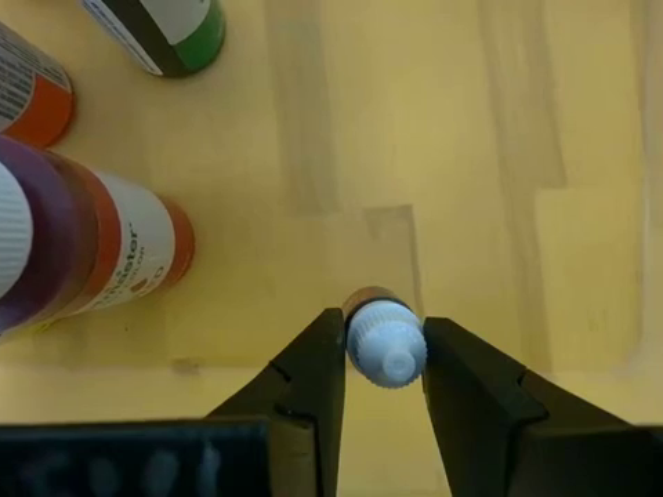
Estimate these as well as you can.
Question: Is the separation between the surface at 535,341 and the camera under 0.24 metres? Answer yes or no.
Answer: yes

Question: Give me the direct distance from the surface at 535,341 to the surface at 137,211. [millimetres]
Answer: 134 millimetres

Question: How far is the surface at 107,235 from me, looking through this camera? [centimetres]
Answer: 9.2 centimetres

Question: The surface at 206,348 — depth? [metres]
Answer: 0.153 metres

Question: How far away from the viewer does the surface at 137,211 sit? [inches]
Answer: 4.3 inches

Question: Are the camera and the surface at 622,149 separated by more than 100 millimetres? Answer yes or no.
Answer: yes

